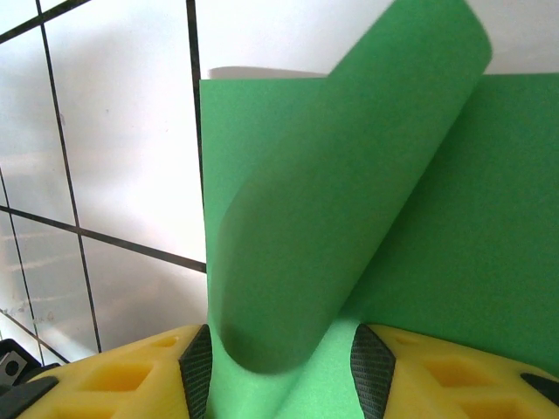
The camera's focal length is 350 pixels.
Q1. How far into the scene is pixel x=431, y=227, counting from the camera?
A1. 7.5 cm

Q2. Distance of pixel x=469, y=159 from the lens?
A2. 6.8 cm

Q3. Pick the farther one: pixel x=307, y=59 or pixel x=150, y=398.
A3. pixel x=307, y=59

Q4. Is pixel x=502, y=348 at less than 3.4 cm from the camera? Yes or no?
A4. no

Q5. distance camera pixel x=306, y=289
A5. 7.8 cm

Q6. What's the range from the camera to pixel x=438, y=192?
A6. 7.3 cm

